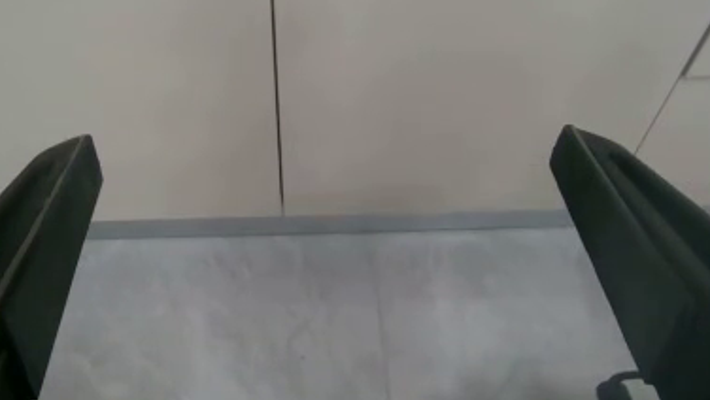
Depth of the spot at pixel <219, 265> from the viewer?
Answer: It's about 32 inches away.
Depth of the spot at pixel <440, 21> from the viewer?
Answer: It's about 21 inches away.
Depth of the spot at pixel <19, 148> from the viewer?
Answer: It's about 24 inches away.
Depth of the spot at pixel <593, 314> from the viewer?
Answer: It's about 32 inches away.
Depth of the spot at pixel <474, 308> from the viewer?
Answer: It's about 32 inches away.
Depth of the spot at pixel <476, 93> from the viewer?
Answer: It's about 24 inches away.
